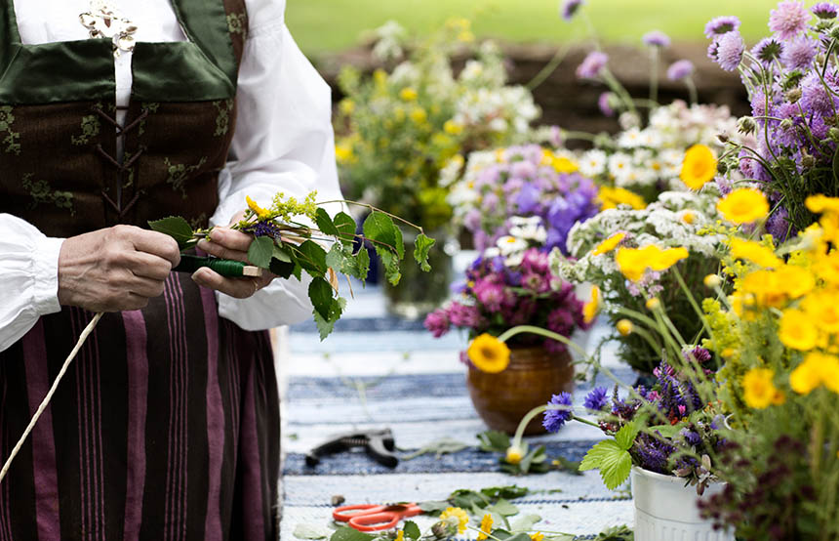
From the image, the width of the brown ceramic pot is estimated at 0.14 metres.
